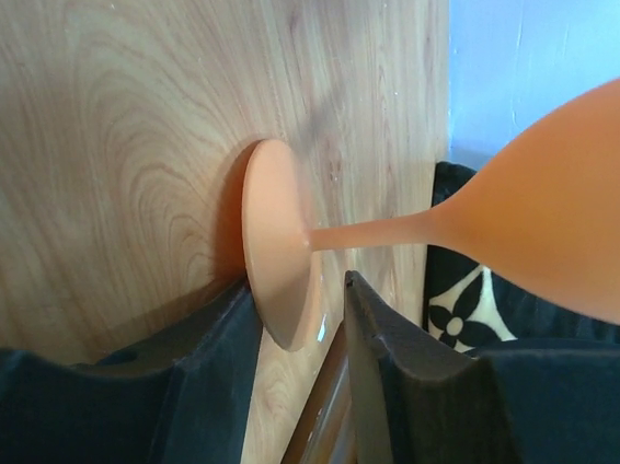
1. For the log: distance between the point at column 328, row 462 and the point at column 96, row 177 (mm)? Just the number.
175
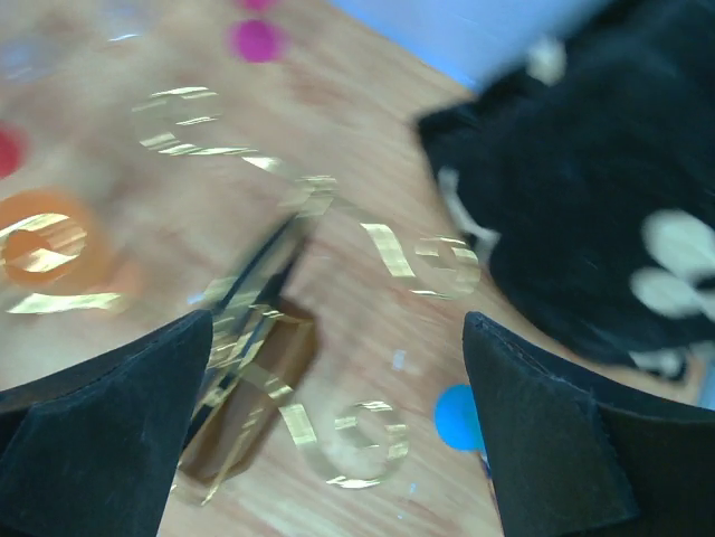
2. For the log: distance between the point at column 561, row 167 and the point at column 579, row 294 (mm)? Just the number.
123
